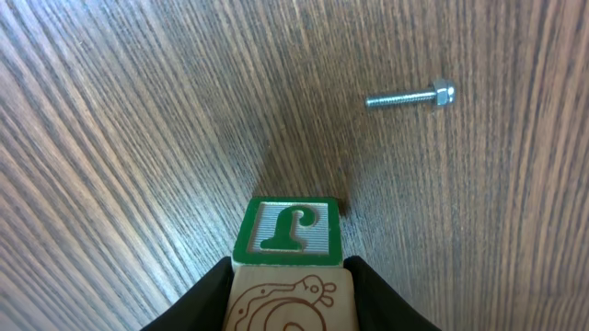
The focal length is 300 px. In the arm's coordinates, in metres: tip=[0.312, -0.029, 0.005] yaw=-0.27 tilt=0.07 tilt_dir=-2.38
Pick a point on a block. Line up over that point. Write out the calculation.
Block: pixel (285, 298)
Going straight down, the gripper lands at: (294, 232)
Gap right in the image ~ 0.000 m
Gap up in the image ~ 0.016 m (measured in the arm's xy plane; from this camera angle, the point appears below the landing spot)
Image right, in the arm's axes = (cos(yaw), sin(yaw)) = (cos(-0.27), sin(-0.27)) = (0.964, -0.267)
Image up, in the arm's axes = (-sin(yaw), cos(yaw)) = (0.267, 0.964)
Move = gap right * image right + gap up * image up = 0.000 * (0.964, -0.267) + 0.016 * (0.267, 0.964) = (0.004, 0.015) m
Target = tip + move = (0.312, -0.029) + (0.004, 0.015) = (0.316, -0.014) m
Length of the move = sqrt(0.004**2 + 0.015**2) = 0.016 m
Lined up to begin with (within 0.02 m)? 0.016 < 0.02, so yes
